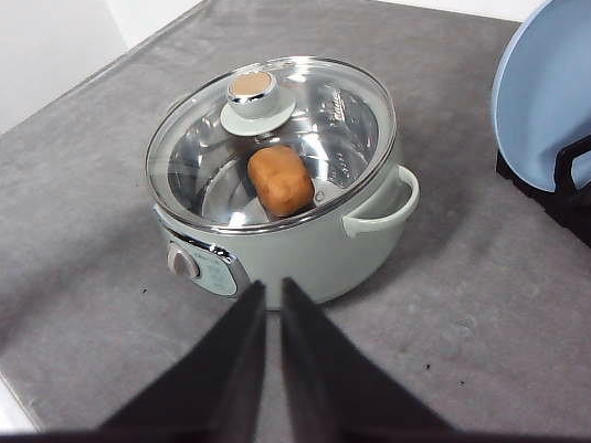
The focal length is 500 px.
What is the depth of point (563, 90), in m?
0.474
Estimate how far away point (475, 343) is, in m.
0.420
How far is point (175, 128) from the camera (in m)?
0.523
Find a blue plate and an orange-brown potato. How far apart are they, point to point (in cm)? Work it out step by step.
Blue plate: pixel (553, 94), depth ≈ 47.3 cm
Orange-brown potato: pixel (278, 175), depth ≈ 48.0 cm
Gap across the image ≈ 27.0 cm
Depth gap = 48.0 - 47.3 = 0.7 cm
Total distance = sqrt(gap across the image^2 + depth gap^2) = sqrt(27.0^2 + 0.7^2) = 27.0 cm
